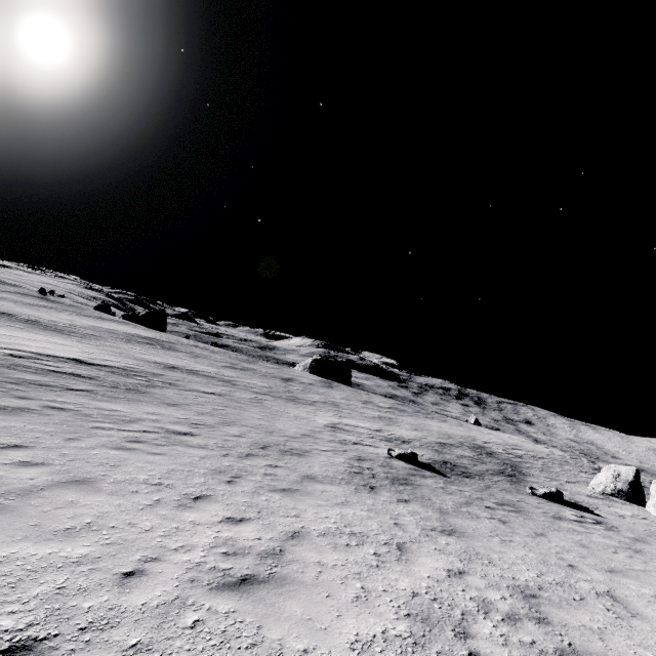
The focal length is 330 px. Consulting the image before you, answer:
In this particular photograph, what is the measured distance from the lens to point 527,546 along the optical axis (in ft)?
27.6

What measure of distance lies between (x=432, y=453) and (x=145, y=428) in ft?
55.0

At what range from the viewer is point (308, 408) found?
85.0 feet

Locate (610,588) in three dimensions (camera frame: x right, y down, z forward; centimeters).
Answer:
(579, 535, 673)

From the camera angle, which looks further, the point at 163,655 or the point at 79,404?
the point at 79,404

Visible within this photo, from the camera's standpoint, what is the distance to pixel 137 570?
13.3 feet

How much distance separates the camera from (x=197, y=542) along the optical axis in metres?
5.00

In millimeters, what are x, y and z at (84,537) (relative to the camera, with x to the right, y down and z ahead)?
(-3346, 2881, 4508)

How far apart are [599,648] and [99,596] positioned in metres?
6.39

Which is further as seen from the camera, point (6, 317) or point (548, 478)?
point (6, 317)

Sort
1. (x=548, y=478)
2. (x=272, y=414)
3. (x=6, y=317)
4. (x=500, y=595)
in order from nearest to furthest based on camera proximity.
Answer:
(x=500, y=595) < (x=272, y=414) < (x=548, y=478) < (x=6, y=317)

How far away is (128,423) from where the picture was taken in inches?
421

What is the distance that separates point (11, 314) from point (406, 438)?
138 ft

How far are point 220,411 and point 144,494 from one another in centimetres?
1057

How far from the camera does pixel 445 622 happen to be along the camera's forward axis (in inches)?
170

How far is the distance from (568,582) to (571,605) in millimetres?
1243

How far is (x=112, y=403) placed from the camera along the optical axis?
12695 millimetres

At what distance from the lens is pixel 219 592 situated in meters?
3.94

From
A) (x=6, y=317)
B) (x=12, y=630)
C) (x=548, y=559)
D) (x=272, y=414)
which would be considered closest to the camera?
(x=12, y=630)

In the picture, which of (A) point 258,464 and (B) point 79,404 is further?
(B) point 79,404

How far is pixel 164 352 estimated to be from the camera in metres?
39.4

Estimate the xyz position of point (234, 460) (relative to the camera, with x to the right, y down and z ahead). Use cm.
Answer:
(-278, 394, 973)

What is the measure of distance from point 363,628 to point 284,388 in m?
31.8
